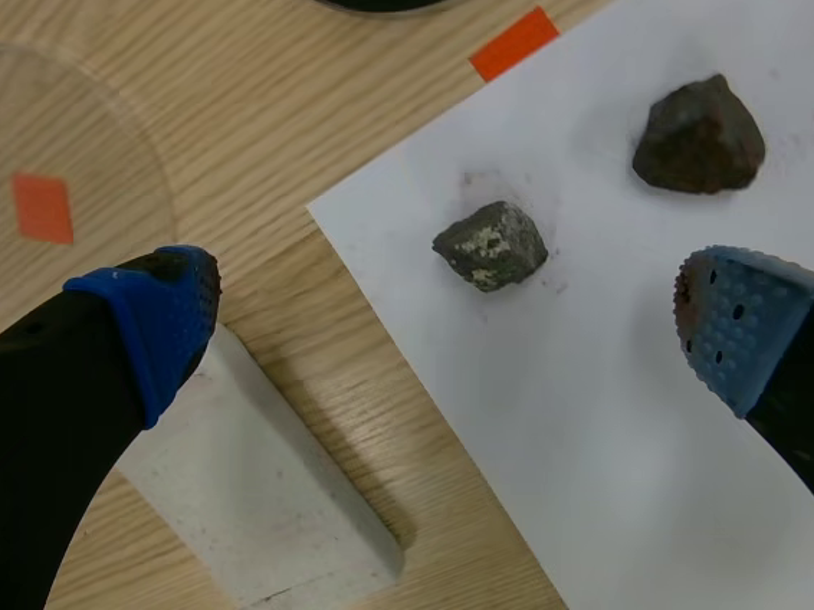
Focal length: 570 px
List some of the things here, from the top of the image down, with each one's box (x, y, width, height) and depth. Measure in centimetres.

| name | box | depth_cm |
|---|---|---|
| orange tape piece | [470, 7, 89, 75] | 13.3 |
| dark brown rock | [633, 75, 132, 119] | 11.5 |
| orange tape piece | [13, 173, 60, 72] | 17.5 |
| dark brown rock | [433, 201, 115, 91] | 12.8 |
| white rectangular block | [118, 325, 285, 285] | 17.6 |

